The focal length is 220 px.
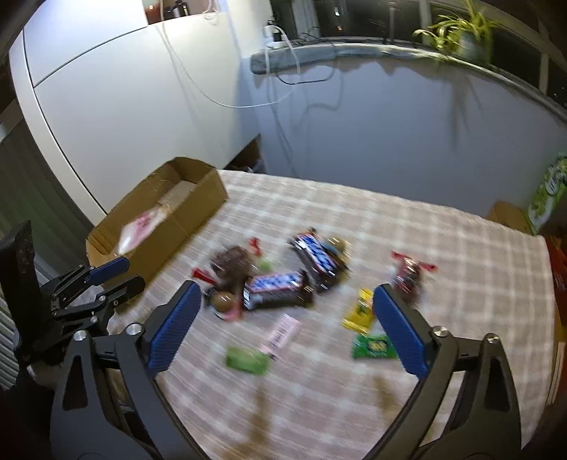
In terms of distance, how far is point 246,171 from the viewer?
84.7 cm

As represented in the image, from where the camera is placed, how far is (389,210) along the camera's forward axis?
0.284m

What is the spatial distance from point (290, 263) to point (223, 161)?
0.541m

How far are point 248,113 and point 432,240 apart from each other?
73.1 cm

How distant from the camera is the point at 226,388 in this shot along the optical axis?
0.555 ft

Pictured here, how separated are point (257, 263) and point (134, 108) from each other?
44.8 centimetres

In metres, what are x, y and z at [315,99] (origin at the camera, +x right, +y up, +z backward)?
(0.098, 0.406, -0.621)

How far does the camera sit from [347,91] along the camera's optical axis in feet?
1.819

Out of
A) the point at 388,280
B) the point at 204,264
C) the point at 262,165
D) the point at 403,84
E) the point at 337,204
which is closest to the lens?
the point at 388,280

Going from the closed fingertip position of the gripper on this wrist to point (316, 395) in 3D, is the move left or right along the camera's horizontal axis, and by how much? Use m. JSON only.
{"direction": "right", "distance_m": 0.028}

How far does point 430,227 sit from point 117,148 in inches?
23.50

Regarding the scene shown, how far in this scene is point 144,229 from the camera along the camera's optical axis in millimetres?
298

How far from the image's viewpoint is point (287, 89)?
0.630 m

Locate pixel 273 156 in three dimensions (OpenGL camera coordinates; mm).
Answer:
(-48, 286, -890)

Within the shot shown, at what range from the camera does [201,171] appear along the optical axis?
369 millimetres

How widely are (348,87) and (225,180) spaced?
46.7 cm

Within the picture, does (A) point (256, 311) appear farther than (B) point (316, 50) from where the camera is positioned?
No

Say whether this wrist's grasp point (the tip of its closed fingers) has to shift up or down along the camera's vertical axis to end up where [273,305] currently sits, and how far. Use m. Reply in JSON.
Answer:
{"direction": "down", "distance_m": 0.053}

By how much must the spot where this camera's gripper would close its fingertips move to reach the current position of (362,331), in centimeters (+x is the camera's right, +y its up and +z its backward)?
(7.6, -7.0, -6.1)

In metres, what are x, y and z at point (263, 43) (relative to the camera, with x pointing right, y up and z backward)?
(-0.085, 0.721, -0.645)

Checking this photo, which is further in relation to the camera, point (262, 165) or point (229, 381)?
point (262, 165)

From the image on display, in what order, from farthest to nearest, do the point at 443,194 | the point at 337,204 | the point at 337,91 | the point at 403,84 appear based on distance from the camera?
the point at 443,194, the point at 337,91, the point at 403,84, the point at 337,204

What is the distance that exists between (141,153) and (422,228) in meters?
0.574

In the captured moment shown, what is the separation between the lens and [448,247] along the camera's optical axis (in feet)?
0.735

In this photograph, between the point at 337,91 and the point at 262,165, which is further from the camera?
the point at 262,165

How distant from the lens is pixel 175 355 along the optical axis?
0.647 ft

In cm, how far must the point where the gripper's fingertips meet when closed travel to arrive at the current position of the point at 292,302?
9.9
